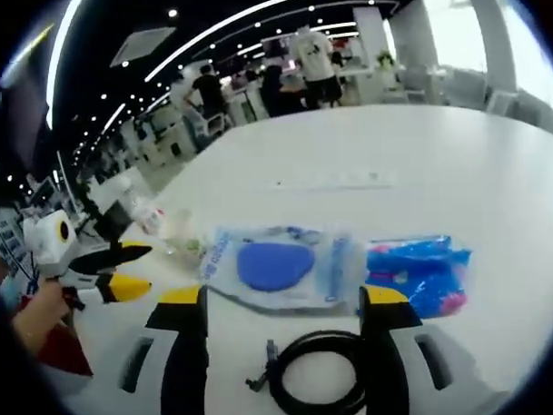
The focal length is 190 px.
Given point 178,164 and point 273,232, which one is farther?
point 178,164

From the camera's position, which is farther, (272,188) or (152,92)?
(152,92)

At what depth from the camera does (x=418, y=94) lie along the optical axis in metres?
1.412

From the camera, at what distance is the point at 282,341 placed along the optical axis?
0.564 feet

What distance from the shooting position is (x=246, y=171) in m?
0.508

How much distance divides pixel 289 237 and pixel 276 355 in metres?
0.166

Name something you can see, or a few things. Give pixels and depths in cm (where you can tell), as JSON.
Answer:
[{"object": "table", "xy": [369, 144], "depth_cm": 42.5}, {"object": "cable", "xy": [319, 376]}, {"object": "pack", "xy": [273, 267], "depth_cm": 23.8}, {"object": "packet", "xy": [414, 271], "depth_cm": 15.6}]

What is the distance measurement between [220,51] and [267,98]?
3132mm

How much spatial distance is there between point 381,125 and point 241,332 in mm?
629

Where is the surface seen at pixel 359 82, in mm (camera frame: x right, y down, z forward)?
(1134, -1737, 2071)

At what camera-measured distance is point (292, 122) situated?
0.750 metres

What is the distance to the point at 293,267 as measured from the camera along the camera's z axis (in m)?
0.230

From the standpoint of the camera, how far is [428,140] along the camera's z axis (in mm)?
366

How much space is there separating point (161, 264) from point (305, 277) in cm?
28.9

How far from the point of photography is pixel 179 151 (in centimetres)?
433.2

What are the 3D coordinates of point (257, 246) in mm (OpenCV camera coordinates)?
(-28, 57, 277)

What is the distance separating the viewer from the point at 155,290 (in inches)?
10.91

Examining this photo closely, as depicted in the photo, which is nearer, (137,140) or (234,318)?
(234,318)
